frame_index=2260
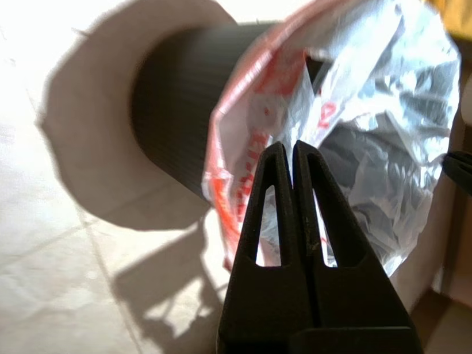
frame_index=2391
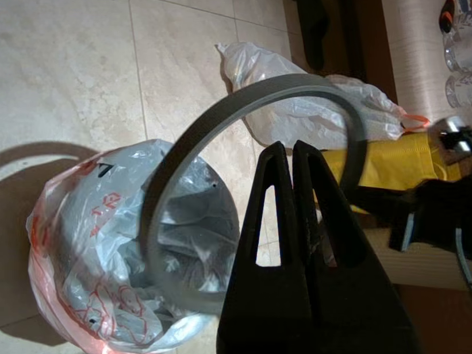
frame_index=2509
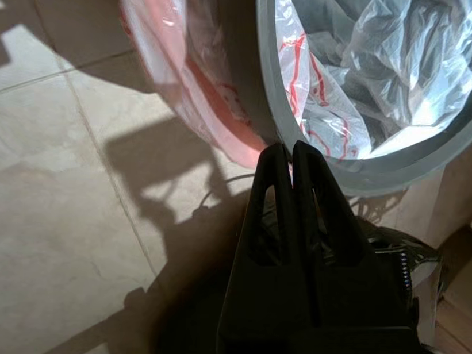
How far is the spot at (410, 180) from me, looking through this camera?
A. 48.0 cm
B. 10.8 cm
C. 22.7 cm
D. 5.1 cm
C
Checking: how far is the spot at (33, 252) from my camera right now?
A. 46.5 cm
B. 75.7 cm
A
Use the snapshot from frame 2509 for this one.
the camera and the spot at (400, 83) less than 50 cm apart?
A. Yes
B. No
A
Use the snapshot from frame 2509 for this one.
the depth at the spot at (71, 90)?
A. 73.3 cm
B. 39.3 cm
B
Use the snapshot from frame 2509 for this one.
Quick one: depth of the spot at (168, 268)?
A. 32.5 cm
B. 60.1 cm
B
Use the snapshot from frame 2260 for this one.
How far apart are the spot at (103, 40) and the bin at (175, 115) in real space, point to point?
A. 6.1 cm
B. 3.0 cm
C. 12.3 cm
C
